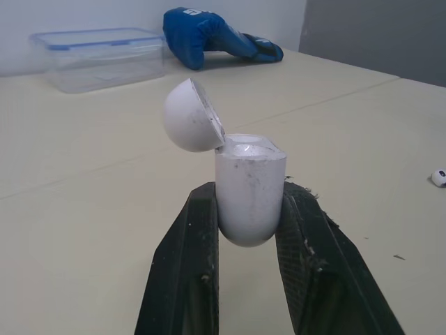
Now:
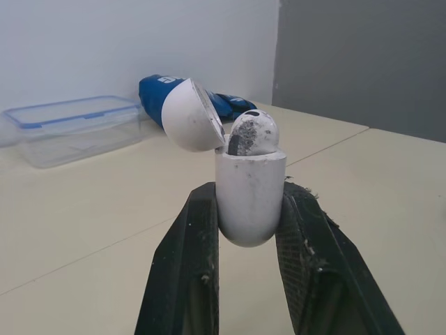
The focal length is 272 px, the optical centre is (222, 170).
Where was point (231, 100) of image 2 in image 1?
[256, 40]
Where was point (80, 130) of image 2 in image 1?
[105, 58]
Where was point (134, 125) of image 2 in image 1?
[157, 58]
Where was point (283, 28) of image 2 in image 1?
out of view
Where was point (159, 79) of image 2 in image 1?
[184, 11]
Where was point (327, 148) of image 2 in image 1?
[351, 98]
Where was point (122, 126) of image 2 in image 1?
[146, 58]
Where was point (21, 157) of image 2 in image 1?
[49, 81]
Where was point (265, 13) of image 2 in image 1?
out of view
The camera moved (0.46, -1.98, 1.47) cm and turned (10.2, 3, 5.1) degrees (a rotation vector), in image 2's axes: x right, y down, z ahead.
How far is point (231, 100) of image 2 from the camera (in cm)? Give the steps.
Same point in image 1: (256, 40)
Lens distortion: small
Without the rotation = (256, 40) rotated by (-10.2, -3, -5.1) degrees = (231, 94)
Disparity in y = 94 - 100 = -6 px, too small to triangulate
Depth by eye: about 64.2 cm
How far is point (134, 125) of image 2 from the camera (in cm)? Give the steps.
Same point in image 1: (157, 58)
Lens distortion: small
Without the rotation = (157, 58) rotated by (-10.2, -3, -5.1) degrees = (138, 117)
Disparity in y = 117 - 125 = -8 px, too small to triangulate
Depth by eye: about 50.4 cm
